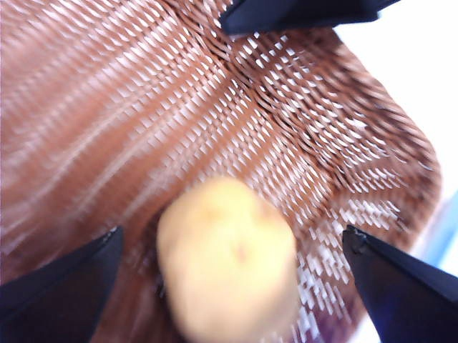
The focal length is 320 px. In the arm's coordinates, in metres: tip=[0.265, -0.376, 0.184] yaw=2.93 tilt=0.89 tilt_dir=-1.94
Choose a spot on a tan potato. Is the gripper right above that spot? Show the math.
Tan potato: pixel (226, 243)
Going straight down, the gripper lands at: (233, 254)
Gap right in the image ≈ -0.003 m
Gap up in the image ≈ 0.004 m
Image right, in the arm's axes = (cos(yaw), sin(yaw)) = (cos(2.93), sin(2.93)) = (-0.978, 0.210)
Image up, in the arm's axes = (-sin(yaw), cos(yaw)) = (-0.210, -0.978)
Move = gap right × image right + gap up × image up = -0.003 × (-0.978, 0.210) + 0.004 × (-0.210, -0.978) = (0.002, -0.005) m
Goal = tip + move = (0.265, -0.376) + (0.002, -0.005) = (0.267, -0.381) m
Distance to move = √(0.002² + (-0.005)²) = 0.005 m
Lined up (within 0.02 m)? 0.005 < 0.02, so yes
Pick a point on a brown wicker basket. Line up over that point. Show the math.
Brown wicker basket: pixel (131, 100)
Going straight down, the gripper lands at: (233, 254)
Gap right in the image ≈ -0.056 m
Gap up in the image ≈ 0.097 m
Image right, in the arm's axes = (cos(yaw), sin(yaw)) = (cos(2.93), sin(2.93)) = (-0.978, 0.210)
Image up, in the arm's axes = (-sin(yaw), cos(yaw)) = (-0.210, -0.978)
Move = gap right × image right + gap up × image up = -0.056 × (-0.978, 0.210) + 0.097 × (-0.210, -0.978) = (0.034, -0.107) m
Goal = tip + move = (0.265, -0.376) + (0.034, -0.107) = (0.299, -0.483) m
Distance to move = √(0.034² + (-0.107)²) = 0.112 m
Lined up before moving (within 0.02 m)? 0.112 ≥ 0.02, so no
